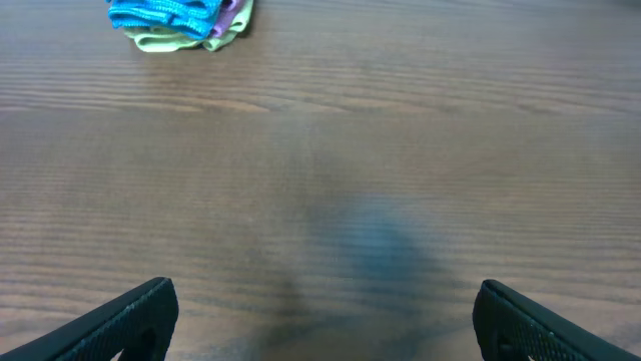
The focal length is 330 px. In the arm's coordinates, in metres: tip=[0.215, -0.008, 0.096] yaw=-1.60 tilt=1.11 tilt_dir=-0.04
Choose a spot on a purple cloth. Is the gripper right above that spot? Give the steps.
Purple cloth: at (218, 30)
Spot straight below the gripper: (314, 360)
Offset right in the picture ~ -0.110 m
Offset up in the picture ~ 0.302 m
Picture right, in the arm's axes = (cos(yaw), sin(yaw)) = (cos(-1.60), sin(-1.60)) = (-0.029, -1.000)
Picture up, in the arm's axes = (-sin(yaw), cos(yaw)) = (1.000, -0.029)
Move = offset right * picture right + offset up * picture up = -0.110 * (-0.029, -1.000) + 0.302 * (1.000, -0.029) = (0.305, 0.101) m
Target = tip + move = (0.215, -0.008) + (0.305, 0.101) = (0.520, 0.093) m
Length of the move = sqrt(0.305**2 + 0.101**2) = 0.321 m
Lined up (within 0.02 m)? 0.321 >= 0.02, so no
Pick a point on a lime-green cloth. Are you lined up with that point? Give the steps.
Lime-green cloth: at (156, 39)
Spot straight below the gripper: (314, 360)
Offset right in the picture ~ -0.177 m
Offset up in the picture ~ 0.296 m
Picture right, in the arm's axes = (cos(yaw), sin(yaw)) = (cos(-1.60), sin(-1.60)) = (-0.029, -1.000)
Picture up, in the arm's axes = (-sin(yaw), cos(yaw)) = (1.000, -0.029)
Move = offset right * picture right + offset up * picture up = -0.177 * (-0.029, -1.000) + 0.296 * (1.000, -0.029) = (0.301, 0.168) m
Target = tip + move = (0.215, -0.008) + (0.301, 0.168) = (0.516, 0.160) m
Length of the move = sqrt(0.301**2 + 0.168**2) = 0.345 m
Lined up (within 0.02 m)? 0.345 >= 0.02, so no
